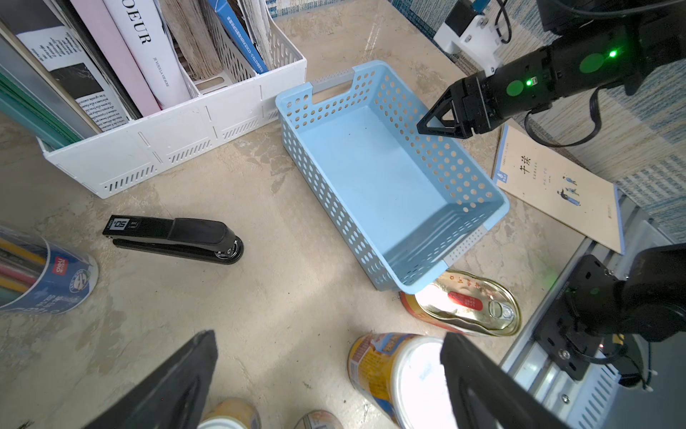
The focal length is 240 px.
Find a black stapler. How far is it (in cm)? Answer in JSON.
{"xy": [194, 238], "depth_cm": 26.3}
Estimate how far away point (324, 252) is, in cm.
34.1
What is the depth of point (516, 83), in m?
0.267
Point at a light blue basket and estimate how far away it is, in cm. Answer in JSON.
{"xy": [411, 200], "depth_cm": 40.1}
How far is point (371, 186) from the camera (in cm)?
39.7
